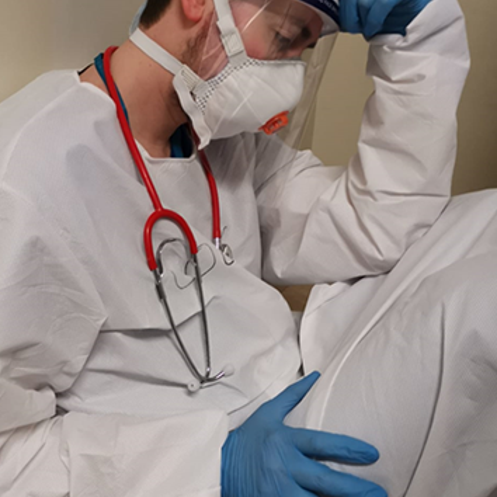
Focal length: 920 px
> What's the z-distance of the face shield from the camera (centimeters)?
100.0
